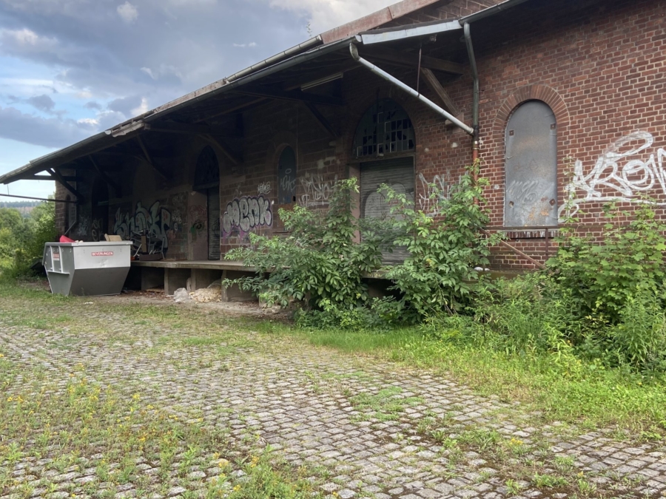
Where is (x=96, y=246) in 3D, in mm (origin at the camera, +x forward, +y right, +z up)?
(14366, -5564, 70)

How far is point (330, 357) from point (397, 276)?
1684 mm

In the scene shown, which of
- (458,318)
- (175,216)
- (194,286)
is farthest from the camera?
(175,216)

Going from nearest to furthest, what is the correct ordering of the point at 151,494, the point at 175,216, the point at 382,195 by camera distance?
the point at 151,494 < the point at 382,195 < the point at 175,216

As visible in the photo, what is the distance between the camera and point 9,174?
19.3 meters

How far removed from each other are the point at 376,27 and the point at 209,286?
7089mm

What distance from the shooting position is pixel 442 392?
17.3ft

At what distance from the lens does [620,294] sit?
6.17 m

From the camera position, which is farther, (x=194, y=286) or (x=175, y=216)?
(x=175, y=216)

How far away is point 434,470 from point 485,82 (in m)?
7.15

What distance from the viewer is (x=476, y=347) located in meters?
6.82

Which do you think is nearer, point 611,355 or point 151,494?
point 151,494

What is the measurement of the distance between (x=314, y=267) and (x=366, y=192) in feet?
10.6

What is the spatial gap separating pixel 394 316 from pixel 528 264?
2.07 metres

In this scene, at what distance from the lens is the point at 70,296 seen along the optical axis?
14.5 m

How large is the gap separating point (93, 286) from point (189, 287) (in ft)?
8.11

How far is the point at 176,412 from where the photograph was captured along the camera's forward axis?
4.78 metres

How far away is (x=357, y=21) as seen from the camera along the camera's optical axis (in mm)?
9921

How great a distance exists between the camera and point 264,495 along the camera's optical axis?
317 cm

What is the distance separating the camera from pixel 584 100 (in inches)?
319

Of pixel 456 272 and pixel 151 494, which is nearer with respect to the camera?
pixel 151 494

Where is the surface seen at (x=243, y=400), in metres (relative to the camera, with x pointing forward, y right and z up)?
(5.13, -0.76, -1.28)

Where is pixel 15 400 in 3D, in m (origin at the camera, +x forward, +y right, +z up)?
(5.21, -2.70, -1.28)
